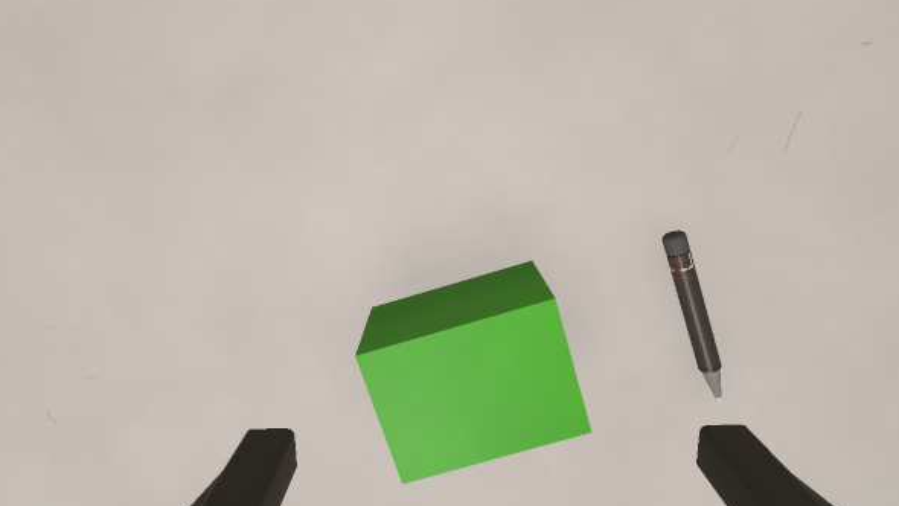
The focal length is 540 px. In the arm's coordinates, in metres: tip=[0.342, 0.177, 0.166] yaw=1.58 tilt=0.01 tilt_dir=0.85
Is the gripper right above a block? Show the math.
Block: at (471, 372)
Spot straight below the gripper: (466, 268)
Offset right in the picture ~ 0.000 m
Offset up in the picture ~ -0.024 m
Picture right, in the arm's axes = (cos(yaw), sin(yaw)) = (cos(1.58), sin(1.58)) = (-0.009, 1.000)
Picture up, in the arm's axes = (-sin(yaw), cos(yaw)) = (-1.000, -0.009)
Move = offset right * picture right + offset up * picture up = 0.000 * (-0.009, 1.000) + (-0.024) * (-1.000, -0.009) = (0.024, 0.000) m
New position = tip + move = (0.342, 0.177) + (0.024, 0.000) = (0.366, 0.177) m
Distance to move = sqrt(0.024**2 + 0.000**2) = 0.024 m
Lined up (within 0.02 m)? 0.024 >= 0.02, so no
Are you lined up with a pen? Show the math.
Pen: at (694, 308)
Spot straight below the gripper: (466, 268)
Offset right in the picture ~ 0.097 m
Offset up in the picture ~ -0.016 m
Picture right, in the arm's axes = (cos(yaw), sin(yaw)) = (cos(1.58), sin(1.58)) = (-0.009, 1.000)
Picture up, in the arm's axes = (-sin(yaw), cos(yaw)) = (-1.000, -0.009)
Move = offset right * picture right + offset up * picture up = 0.097 * (-0.009, 1.000) + (-0.016) * (-1.000, -0.009) = (0.015, 0.097) m
New position = tip + move = (0.342, 0.177) + (0.015, 0.097) = (0.357, 0.274) m
Distance to move = sqrt(0.015**2 + 0.097**2) = 0.098 m
Lined up (within 0.02 m)? 0.098 >= 0.02, so no
